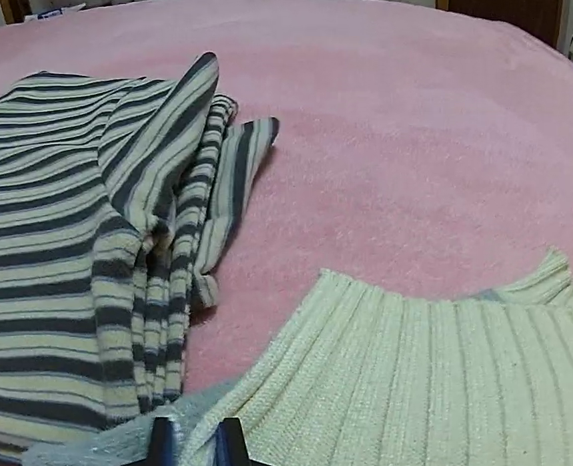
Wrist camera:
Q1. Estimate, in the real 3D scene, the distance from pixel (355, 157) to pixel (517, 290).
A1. About 14 cm apart.

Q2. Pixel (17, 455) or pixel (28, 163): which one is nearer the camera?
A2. Going with pixel (17, 455).

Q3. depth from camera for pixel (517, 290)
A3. Estimated at 18 cm.

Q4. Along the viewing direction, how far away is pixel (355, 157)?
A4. Estimated at 28 cm.

